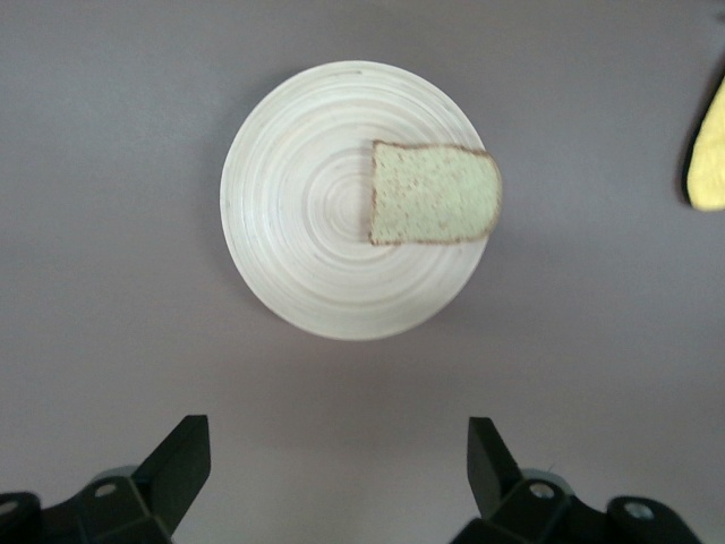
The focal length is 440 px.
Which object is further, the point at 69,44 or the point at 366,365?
the point at 366,365

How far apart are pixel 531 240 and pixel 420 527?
0.445 m

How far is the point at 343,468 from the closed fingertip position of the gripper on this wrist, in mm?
481

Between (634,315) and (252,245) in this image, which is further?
(634,315)

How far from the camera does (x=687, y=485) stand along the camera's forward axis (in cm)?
71.3

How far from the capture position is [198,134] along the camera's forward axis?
0.477m

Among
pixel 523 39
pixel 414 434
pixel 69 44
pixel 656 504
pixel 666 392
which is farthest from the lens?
pixel 666 392

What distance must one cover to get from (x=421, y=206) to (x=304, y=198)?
5.24 inches

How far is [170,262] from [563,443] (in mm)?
603

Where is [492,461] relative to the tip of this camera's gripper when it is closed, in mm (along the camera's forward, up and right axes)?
(-45, 12, 45)

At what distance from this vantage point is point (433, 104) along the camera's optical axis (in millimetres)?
469

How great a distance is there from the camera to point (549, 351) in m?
0.612

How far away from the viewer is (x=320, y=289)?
1.690ft

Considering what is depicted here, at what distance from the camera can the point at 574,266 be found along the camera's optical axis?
0.587 m

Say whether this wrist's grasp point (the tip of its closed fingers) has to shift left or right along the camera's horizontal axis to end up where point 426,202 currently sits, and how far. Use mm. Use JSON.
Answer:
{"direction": "right", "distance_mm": 78}

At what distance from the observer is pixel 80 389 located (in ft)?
1.698

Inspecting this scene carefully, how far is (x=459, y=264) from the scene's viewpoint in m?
0.517

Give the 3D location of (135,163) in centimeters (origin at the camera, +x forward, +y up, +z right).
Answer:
(47.2, 12.2, -25.0)

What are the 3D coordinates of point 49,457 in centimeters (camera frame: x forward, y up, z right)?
(53.1, -22.0, -38.6)

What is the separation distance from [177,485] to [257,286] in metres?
0.369

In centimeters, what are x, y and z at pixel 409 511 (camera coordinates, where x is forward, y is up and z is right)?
(63.6, -34.2, 6.3)

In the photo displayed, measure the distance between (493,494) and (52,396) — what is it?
0.572m

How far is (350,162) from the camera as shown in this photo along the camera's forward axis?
0.497m

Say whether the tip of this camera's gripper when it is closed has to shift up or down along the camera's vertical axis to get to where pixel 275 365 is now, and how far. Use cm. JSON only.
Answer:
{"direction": "down", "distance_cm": 4.9}

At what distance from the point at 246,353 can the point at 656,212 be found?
0.571 meters

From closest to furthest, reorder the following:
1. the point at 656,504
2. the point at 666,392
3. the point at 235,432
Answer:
the point at 656,504
the point at 235,432
the point at 666,392

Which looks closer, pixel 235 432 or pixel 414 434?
pixel 235 432
